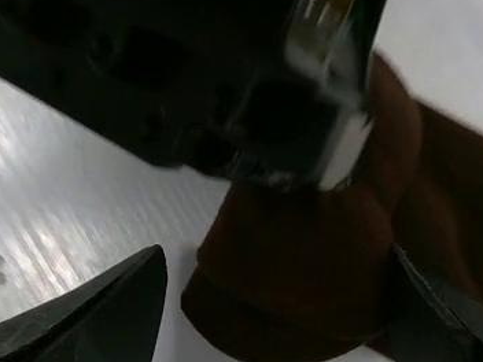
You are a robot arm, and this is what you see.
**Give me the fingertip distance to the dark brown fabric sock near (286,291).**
1.6cm

